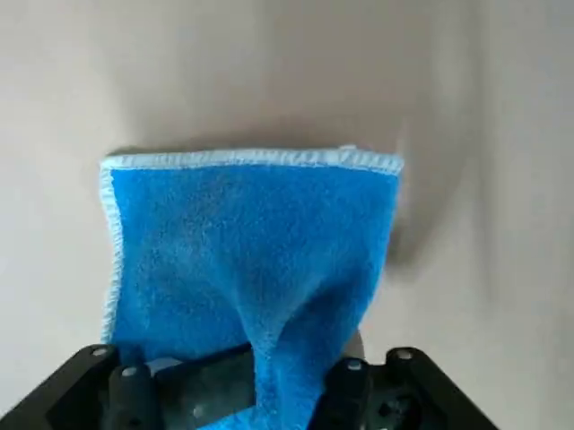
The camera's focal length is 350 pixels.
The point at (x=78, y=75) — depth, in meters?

About 0.125m.

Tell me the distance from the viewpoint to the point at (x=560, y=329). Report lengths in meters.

About 0.163m.

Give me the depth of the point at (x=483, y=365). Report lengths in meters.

About 0.181m.

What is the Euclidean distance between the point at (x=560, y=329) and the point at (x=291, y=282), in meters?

About 0.137m.

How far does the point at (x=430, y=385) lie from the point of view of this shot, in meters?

About 0.089m.

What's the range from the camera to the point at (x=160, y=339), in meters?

About 0.125m.

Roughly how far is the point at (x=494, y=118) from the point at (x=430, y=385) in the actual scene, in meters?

About 0.090m.

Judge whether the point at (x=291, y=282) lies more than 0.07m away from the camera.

Yes.

